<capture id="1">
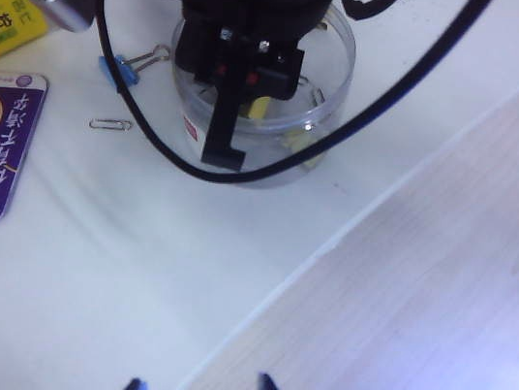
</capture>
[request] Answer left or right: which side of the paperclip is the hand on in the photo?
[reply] Right
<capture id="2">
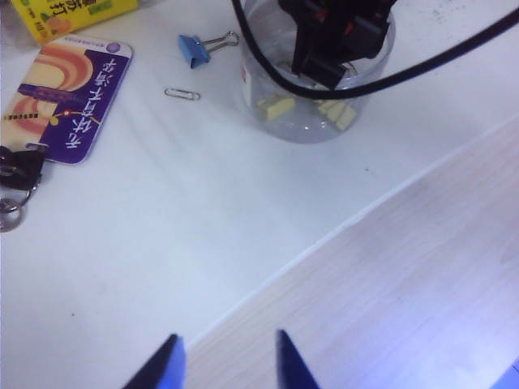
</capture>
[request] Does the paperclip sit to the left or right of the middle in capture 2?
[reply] Left
